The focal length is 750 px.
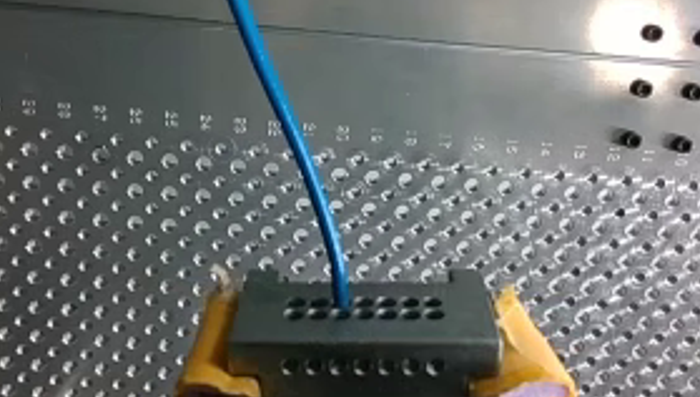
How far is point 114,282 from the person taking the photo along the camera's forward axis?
46.5cm

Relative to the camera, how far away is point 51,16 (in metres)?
0.420

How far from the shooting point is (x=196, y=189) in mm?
448

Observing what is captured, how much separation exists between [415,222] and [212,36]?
6.29 inches

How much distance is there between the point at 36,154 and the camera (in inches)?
17.40

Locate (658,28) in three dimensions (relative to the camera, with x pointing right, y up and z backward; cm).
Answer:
(17.0, 9.3, -41.8)

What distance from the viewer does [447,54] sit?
427 millimetres

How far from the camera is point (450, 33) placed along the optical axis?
424 millimetres

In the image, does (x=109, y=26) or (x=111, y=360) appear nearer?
(x=109, y=26)

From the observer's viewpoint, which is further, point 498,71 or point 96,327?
point 96,327

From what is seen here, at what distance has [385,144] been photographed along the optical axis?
0.441 meters

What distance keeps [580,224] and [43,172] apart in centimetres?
32.1

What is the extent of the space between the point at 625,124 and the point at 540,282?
0.353 ft

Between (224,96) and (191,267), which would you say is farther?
(191,267)

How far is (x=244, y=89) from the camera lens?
1.416 feet

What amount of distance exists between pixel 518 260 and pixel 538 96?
100 mm

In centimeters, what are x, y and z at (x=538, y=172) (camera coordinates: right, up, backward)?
(11.1, 1.6, -44.7)

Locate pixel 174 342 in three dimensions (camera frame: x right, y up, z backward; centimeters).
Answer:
(-11.1, -9.1, -47.7)

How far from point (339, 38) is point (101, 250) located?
19.3 centimetres

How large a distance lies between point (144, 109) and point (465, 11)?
0.190 metres

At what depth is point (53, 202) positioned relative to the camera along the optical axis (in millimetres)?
450
